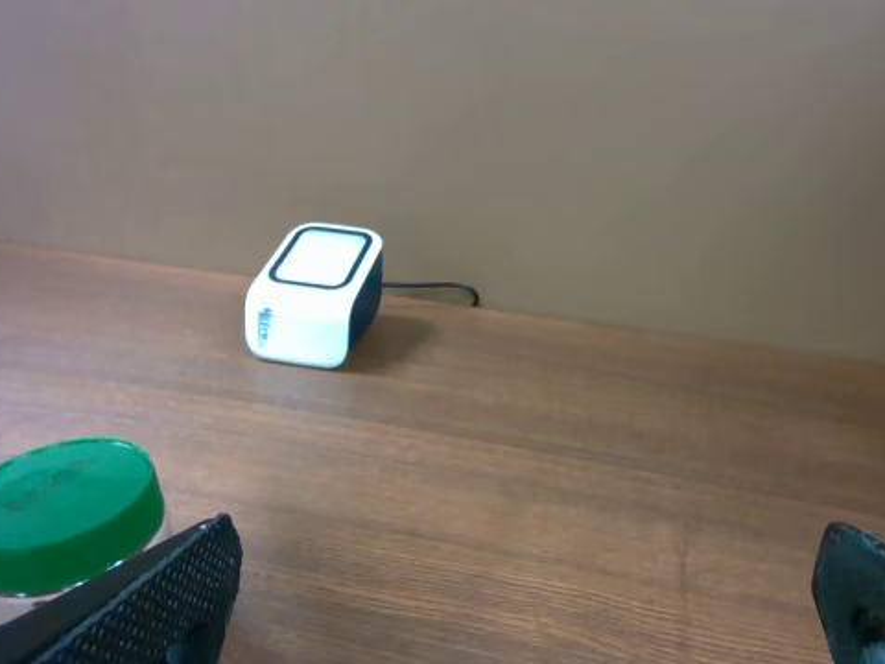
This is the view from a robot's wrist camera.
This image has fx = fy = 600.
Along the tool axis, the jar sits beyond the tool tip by 100 mm.
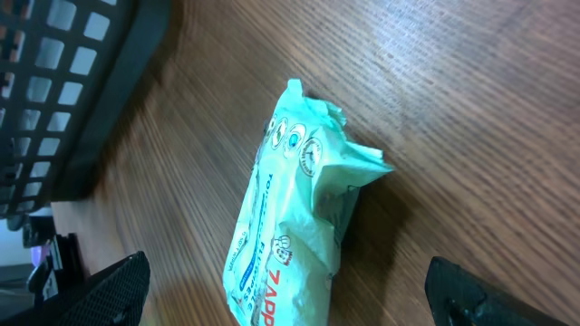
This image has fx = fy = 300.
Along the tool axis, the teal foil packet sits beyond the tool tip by 19 mm.
